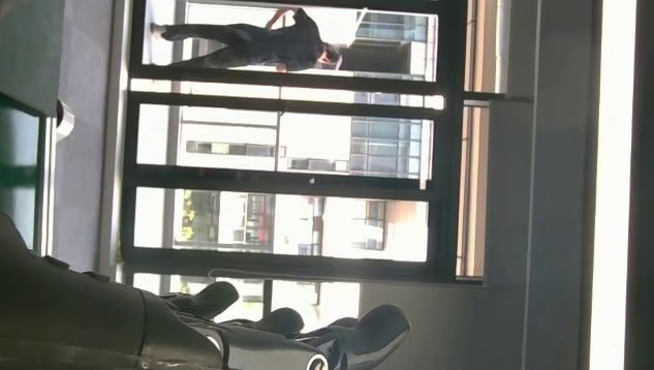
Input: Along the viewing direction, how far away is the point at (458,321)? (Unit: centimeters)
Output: about 289.4 centimeters
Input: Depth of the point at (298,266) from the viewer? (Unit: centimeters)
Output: about 306.9 centimeters
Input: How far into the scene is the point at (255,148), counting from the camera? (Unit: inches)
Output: about 123.8 inches
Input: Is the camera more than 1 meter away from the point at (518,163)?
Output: yes
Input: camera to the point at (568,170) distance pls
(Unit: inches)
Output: about 108.7 inches
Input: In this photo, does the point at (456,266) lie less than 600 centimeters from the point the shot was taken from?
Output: yes
